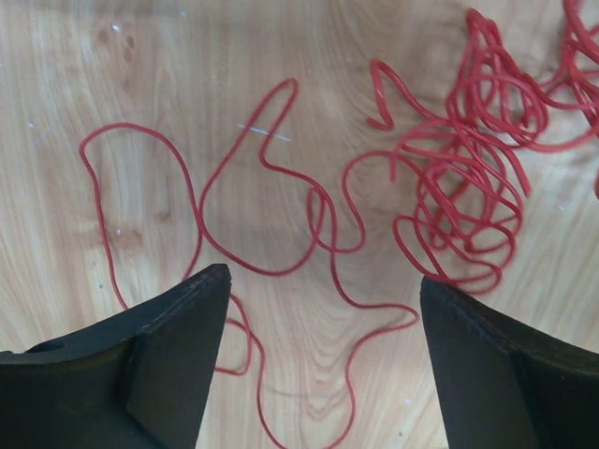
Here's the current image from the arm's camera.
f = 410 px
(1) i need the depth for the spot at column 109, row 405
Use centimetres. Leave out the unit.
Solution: 7.2
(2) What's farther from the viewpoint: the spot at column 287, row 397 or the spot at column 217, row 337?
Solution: spot at column 287, row 397
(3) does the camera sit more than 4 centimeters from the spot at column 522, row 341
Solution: Yes
